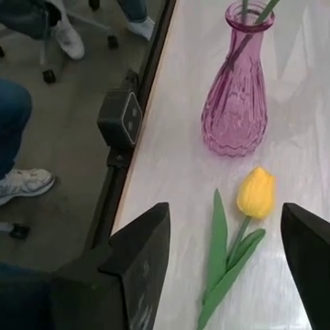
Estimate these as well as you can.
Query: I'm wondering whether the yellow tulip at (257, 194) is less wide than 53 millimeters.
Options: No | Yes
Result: Yes
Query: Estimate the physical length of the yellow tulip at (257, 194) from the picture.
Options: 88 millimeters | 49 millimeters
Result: 49 millimeters
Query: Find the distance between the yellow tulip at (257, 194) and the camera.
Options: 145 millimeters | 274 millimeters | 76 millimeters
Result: 274 millimeters
